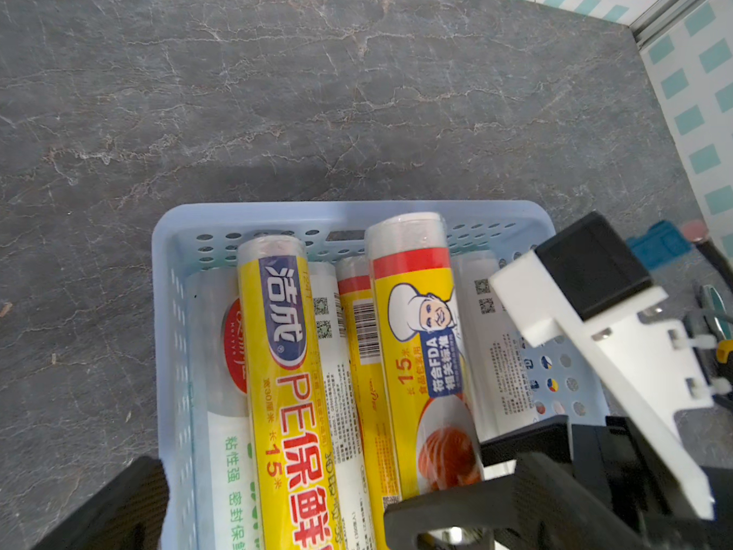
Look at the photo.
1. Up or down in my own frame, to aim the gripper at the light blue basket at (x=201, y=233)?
up
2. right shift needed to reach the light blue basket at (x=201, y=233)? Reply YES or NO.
NO
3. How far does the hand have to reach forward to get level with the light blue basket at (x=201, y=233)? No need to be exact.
approx. 11 cm
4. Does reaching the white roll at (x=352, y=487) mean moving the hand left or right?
right
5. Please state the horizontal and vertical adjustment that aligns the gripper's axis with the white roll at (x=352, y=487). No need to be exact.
right 1 cm and down 10 cm
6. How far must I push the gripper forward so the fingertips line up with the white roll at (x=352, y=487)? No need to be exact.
approx. 7 cm
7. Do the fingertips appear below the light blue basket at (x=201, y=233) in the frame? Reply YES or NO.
YES
